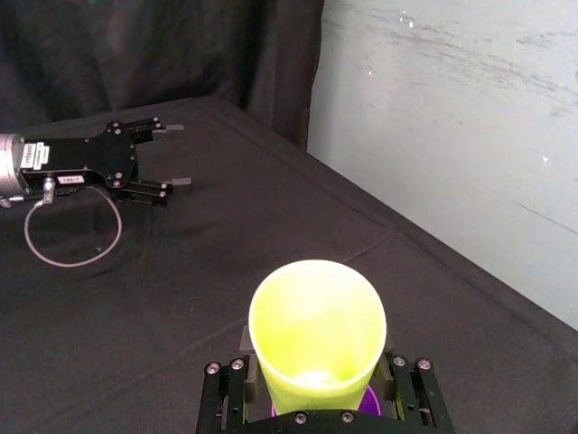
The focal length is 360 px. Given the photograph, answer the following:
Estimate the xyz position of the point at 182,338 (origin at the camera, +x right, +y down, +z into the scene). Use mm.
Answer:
(-102, 108, 331)

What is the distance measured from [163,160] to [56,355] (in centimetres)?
35.5

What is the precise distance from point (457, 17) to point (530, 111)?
20.6 cm

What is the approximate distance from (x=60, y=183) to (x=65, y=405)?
0.196 m

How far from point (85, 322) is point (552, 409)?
42.2 centimetres

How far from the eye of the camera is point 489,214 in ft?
2.198

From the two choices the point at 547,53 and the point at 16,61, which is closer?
the point at 547,53

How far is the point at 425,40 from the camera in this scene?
667mm

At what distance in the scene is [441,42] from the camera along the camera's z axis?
64.3cm

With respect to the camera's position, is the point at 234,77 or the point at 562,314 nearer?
the point at 562,314

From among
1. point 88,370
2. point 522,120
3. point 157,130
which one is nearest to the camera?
point 88,370

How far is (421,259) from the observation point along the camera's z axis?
16.81 inches

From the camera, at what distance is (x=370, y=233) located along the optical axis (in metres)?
0.462

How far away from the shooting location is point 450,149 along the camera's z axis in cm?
69.5

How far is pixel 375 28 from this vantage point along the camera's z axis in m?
0.751

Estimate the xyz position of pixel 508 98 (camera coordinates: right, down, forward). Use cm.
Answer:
(35.4, -20.4, 57.7)

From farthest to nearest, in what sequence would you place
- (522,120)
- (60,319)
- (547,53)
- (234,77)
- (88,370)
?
(234,77), (522,120), (547,53), (60,319), (88,370)

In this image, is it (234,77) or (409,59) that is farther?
(234,77)

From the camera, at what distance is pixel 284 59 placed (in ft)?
2.688

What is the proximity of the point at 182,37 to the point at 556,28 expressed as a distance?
0.647 metres

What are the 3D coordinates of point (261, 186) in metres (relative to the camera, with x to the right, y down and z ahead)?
(-0.047, -0.055, 0.541)

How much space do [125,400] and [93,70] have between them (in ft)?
2.128

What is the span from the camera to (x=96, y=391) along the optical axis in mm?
289
